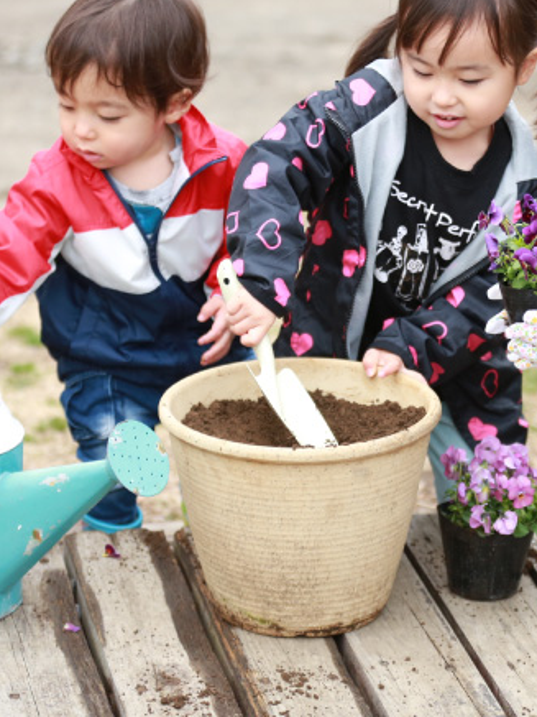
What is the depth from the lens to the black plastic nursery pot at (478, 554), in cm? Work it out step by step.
Edges: (458, 502), (458, 595)
Real size across the line of sight ≈ 9.1 cm
Apparent size = 595 − 502 = 93 px
Focal length ≈ 3570 px
Depth = focal length × real size ÷ apparent size = 3570 × 9.1 ÷ 93 = 349.3 cm
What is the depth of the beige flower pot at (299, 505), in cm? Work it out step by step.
Edges: (159, 412), (441, 412)
Real size across the line of sight ≈ 26.8 cm
Apparent size = 441 − 159 = 282 px
Depth = focal length × real size ÷ apparent size = 3570 × 26.8 ÷ 282 = 339.3 cm
